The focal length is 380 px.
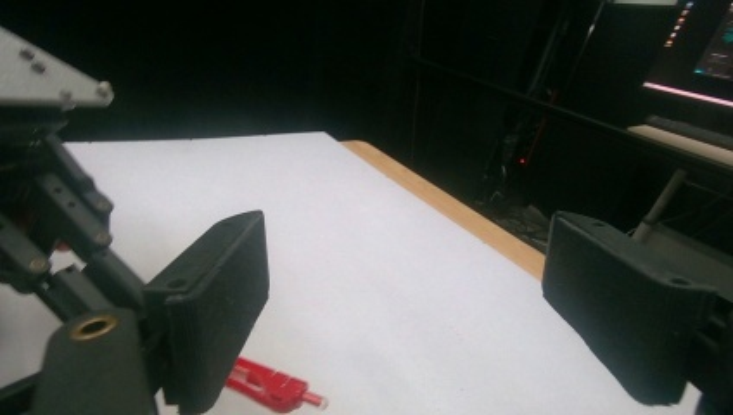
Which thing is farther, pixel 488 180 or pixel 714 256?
pixel 488 180

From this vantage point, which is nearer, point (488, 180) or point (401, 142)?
point (401, 142)

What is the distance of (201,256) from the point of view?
7.3 cm

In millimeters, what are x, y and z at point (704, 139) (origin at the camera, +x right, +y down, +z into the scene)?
(1055, -215, 1170)

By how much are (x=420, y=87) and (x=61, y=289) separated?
1.425 m

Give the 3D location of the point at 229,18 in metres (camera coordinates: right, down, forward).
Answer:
(-0.377, -0.515, 1.015)

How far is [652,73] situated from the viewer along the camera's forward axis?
4.430 feet

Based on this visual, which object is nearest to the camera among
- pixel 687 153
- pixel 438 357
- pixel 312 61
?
pixel 438 357

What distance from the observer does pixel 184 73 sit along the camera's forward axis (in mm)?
1009

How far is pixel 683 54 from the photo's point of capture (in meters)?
1.284

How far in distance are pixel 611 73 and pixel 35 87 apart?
80.91 inches

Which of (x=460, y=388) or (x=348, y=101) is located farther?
(x=348, y=101)

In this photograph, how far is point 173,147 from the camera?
54.4 cm

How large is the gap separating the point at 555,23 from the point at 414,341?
1.982 metres

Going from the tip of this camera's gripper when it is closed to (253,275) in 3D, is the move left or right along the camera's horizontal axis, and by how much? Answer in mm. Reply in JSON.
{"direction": "left", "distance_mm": 35}

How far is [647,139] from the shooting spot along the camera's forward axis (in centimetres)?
96.2

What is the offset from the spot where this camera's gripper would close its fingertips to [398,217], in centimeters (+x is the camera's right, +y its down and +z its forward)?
(3.2, 0.6, 39.4)

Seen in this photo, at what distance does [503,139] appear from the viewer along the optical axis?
1.888 m

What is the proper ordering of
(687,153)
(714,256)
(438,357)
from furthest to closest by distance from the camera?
1. (714,256)
2. (687,153)
3. (438,357)

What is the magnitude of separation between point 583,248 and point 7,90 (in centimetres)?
22.0

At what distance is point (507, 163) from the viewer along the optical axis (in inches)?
77.50

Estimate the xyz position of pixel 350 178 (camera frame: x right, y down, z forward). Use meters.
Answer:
(-0.027, -0.044, 0.578)

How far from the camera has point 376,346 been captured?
1.014ft

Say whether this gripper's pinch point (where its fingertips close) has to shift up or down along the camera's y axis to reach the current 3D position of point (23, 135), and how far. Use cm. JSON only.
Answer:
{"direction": "up", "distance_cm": 4.2}

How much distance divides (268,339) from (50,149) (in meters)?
0.188

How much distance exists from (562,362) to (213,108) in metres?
1.083

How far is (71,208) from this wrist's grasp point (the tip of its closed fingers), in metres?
0.180
